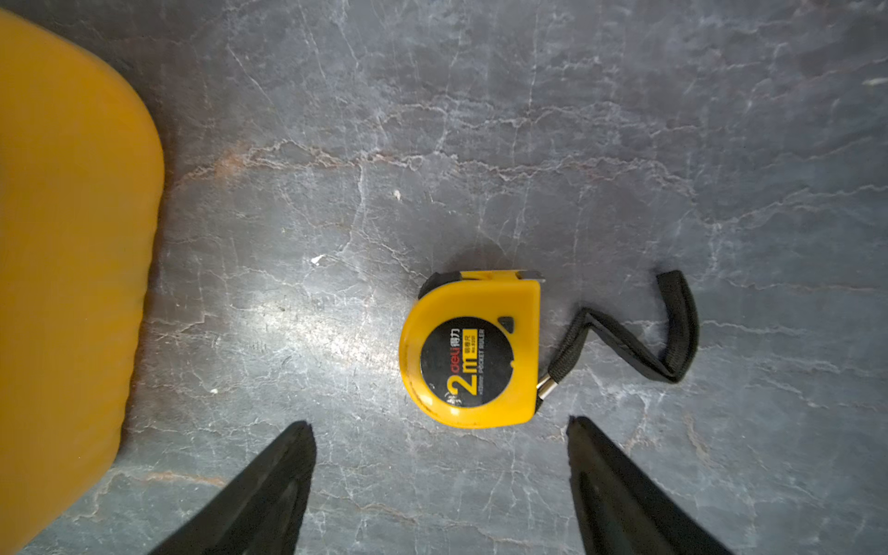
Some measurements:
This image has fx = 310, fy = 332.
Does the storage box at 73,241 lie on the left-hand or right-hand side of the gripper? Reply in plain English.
The storage box at 73,241 is positioned to the gripper's left.
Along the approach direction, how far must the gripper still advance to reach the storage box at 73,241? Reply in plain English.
Projected onto the approach axis, the distance from the fingertips to the storage box at 73,241 comes to 40 millimetres.
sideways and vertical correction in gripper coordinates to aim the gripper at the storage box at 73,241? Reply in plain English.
Aligning the claw with the storage box at 73,241 in the end effector's frame takes 132 millimetres left and 47 millimetres up.
